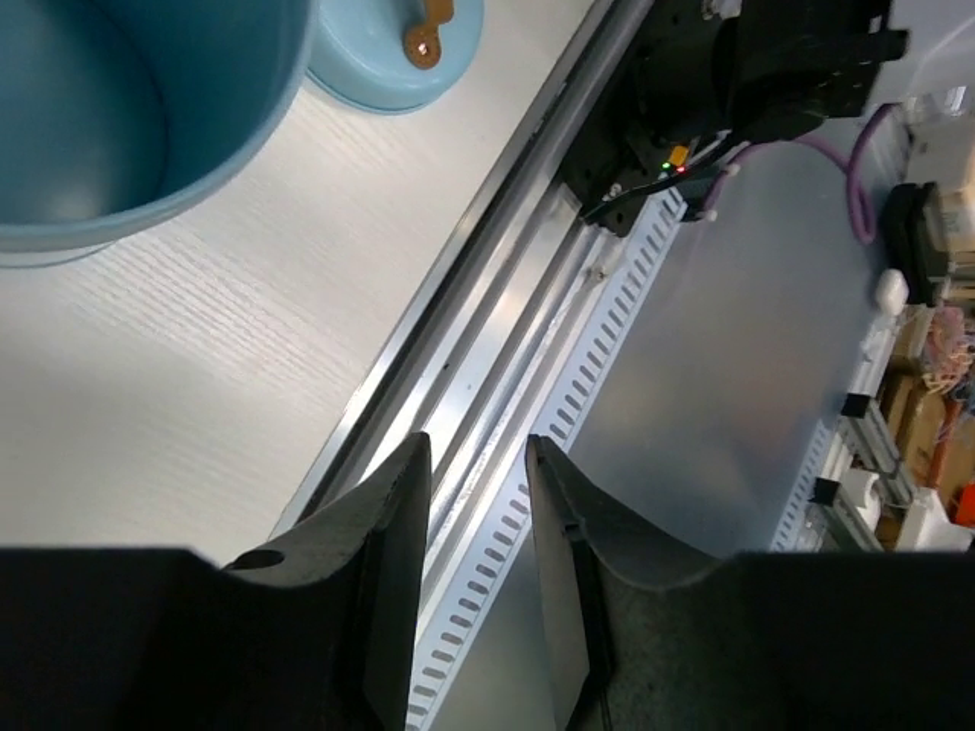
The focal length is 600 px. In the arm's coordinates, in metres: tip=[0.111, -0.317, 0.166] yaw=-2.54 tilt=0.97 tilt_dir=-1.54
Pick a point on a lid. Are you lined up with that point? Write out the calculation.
Lid: at (360, 64)
Where the gripper would land, going straight down: (270, 383)
Offset right in the image ≈ 0.034 m
Offset up in the image ≈ 0.141 m
Image right, in the arm's axes = (cos(yaw), sin(yaw)) = (cos(-2.54), sin(-2.54)) = (-0.824, -0.566)
Image up, in the arm's axes = (-sin(yaw), cos(yaw)) = (0.566, -0.824)
Move = offset right × image right + offset up × image up = 0.034 × (-0.824, -0.566) + 0.141 × (0.566, -0.824) = (0.052, -0.135) m
Goal = tip + move = (0.111, -0.317) + (0.052, -0.135) = (0.163, -0.452) m
Length of the move = √(0.052² + (-0.135)²) = 0.145 m
Lined up (within 0.02 m)? 0.145 ≥ 0.02, so no
